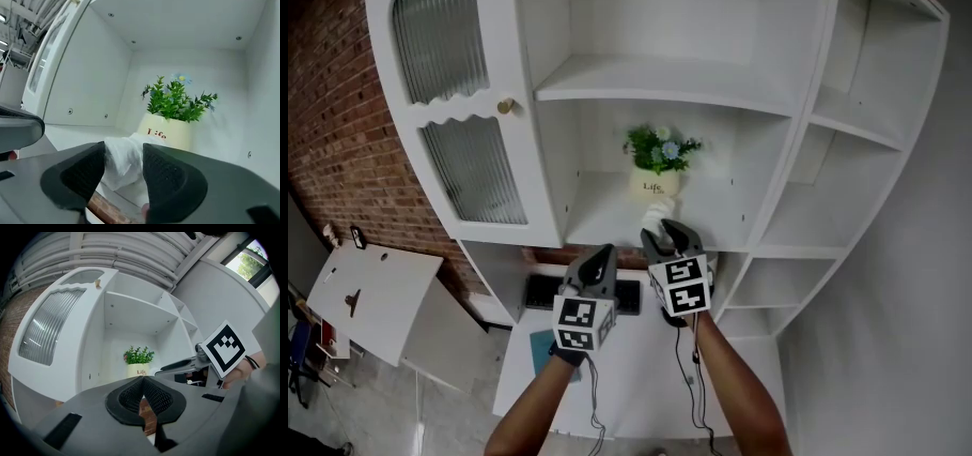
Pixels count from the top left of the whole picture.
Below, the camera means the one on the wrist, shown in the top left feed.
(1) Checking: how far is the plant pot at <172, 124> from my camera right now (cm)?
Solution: 21.4
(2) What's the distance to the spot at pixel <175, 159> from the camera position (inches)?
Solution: 3.1
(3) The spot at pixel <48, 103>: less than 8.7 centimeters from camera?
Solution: Nope
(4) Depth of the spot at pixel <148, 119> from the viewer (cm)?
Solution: 23.5
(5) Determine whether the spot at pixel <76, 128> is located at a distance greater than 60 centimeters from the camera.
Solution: Nope
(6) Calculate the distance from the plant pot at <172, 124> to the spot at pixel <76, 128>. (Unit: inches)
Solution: 8.3
